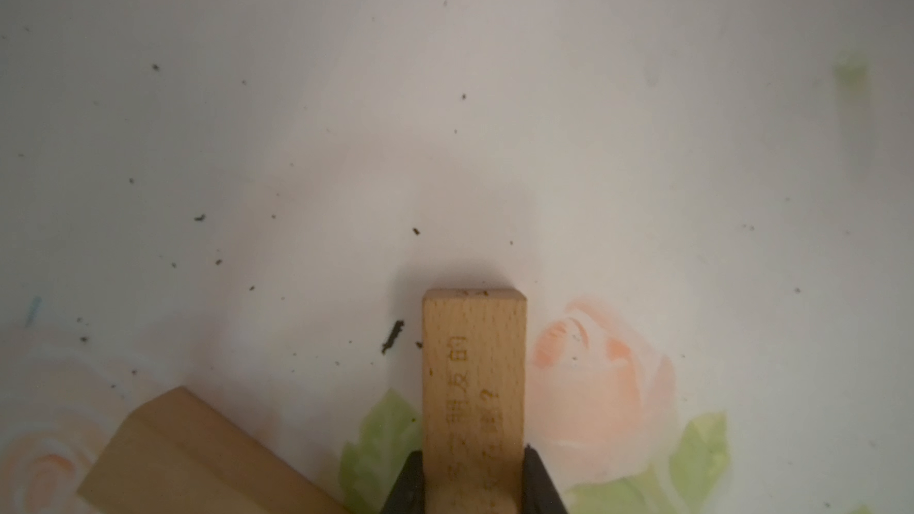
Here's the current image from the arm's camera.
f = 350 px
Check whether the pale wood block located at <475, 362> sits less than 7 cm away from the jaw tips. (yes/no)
yes
